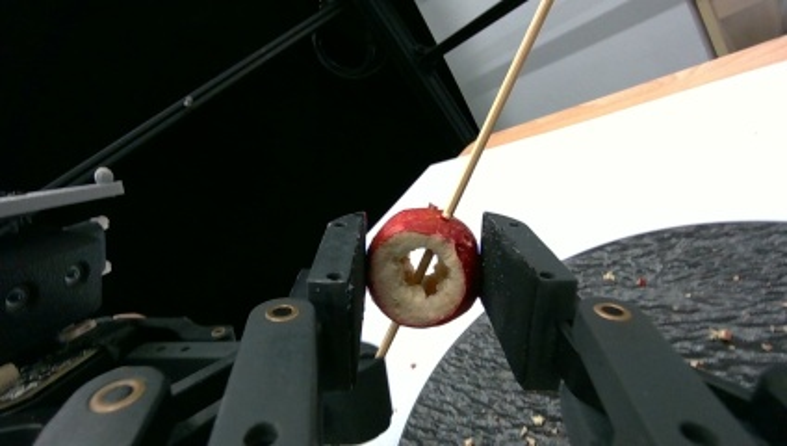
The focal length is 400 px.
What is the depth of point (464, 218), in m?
0.402
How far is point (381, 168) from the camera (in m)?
1.470
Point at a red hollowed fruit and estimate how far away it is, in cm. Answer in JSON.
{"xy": [424, 303], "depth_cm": 9.7}
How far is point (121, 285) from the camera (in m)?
1.002
